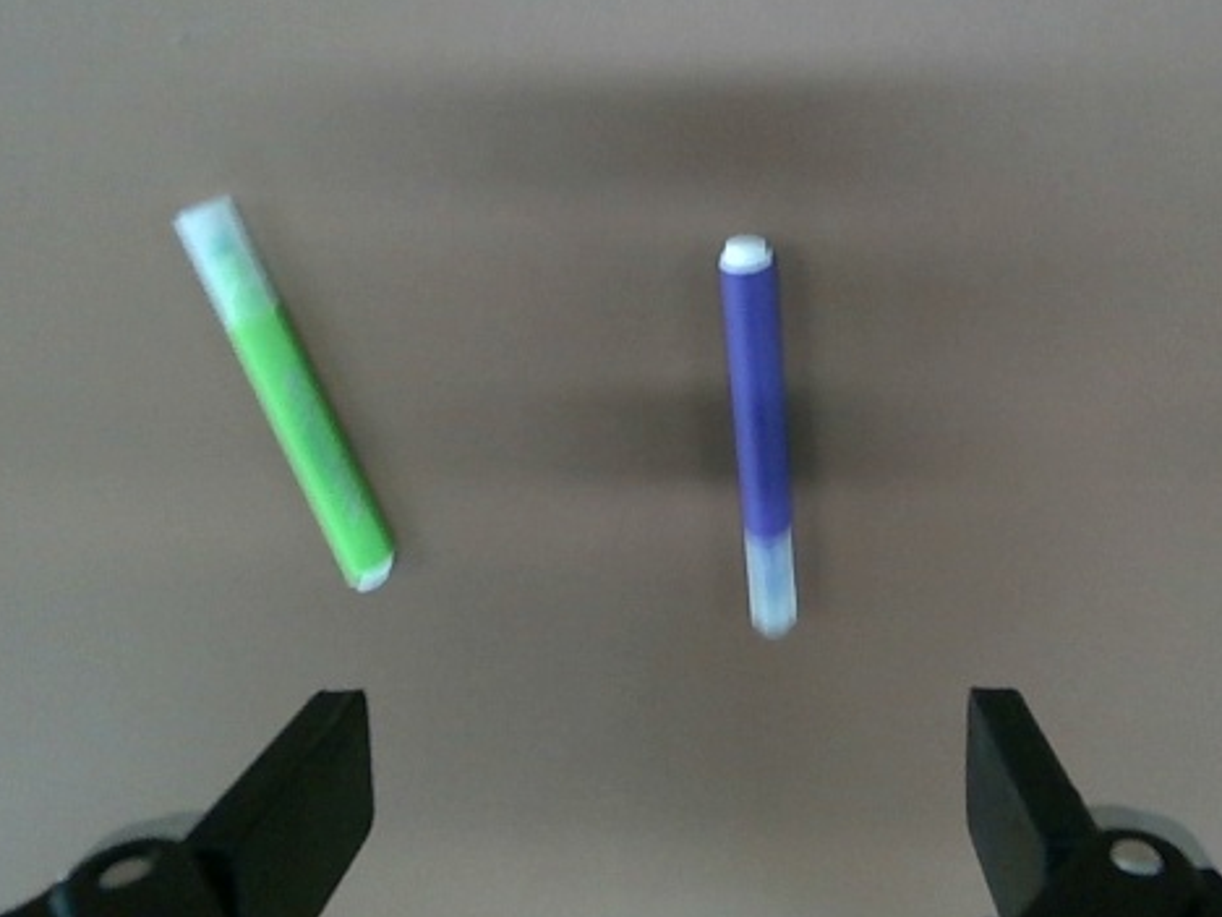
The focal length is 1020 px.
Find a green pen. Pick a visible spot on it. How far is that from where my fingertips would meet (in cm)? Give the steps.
Where the fingertips would meet: at (670, 712), depth ≈ 16.4 cm
Green pen: at (291, 390), depth ≈ 30.6 cm
Forward = object depth − fingertip depth = 30.6 − 16.4 = 14.2 cm
Right of the fingertips ≈ -12.4 cm
Down from the fingertips ≈ -4.4 cm
Straight-line distance = √(forward² + right² + down²) = √(14.2² + (-12.4)² + (-4.4)²) = 19.4 cm
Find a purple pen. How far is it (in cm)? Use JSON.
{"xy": [761, 434], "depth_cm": 30.8}
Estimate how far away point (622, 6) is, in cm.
26.8
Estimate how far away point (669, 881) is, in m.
0.389
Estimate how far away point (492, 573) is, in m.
0.338
